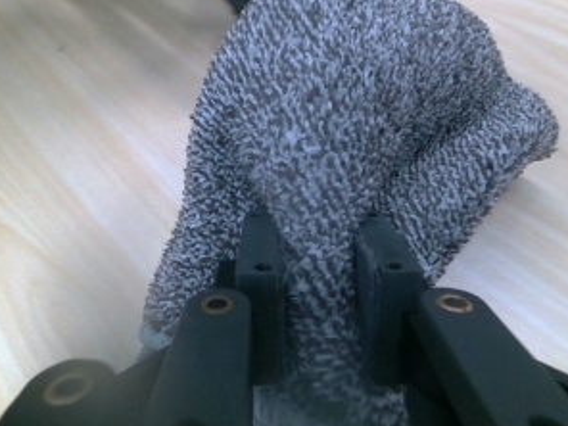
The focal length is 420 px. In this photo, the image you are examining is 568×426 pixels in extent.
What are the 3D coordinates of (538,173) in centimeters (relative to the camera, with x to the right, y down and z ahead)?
(9.5, -1.5, 15.8)

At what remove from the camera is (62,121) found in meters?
0.198

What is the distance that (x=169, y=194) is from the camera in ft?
0.579

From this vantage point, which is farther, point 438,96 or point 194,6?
point 194,6

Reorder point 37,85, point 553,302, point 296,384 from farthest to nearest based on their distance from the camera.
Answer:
point 37,85 → point 553,302 → point 296,384

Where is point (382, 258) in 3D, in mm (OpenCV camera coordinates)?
(18, 8, 78)

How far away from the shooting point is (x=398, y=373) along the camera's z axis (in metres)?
0.079

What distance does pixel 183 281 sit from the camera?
3.93 inches

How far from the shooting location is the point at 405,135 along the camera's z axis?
9.6 centimetres

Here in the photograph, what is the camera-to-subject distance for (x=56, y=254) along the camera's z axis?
0.572ft

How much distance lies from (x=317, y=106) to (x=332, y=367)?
0.181ft

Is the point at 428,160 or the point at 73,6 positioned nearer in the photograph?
the point at 428,160

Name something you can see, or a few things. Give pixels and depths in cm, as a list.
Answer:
- grey cloth (357, 129): 9.1 cm

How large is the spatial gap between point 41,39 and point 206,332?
0.744ft

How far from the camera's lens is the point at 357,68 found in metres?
0.092

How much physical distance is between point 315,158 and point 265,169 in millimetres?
12

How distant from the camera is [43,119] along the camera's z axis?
0.658 ft

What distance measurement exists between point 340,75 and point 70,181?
145 mm
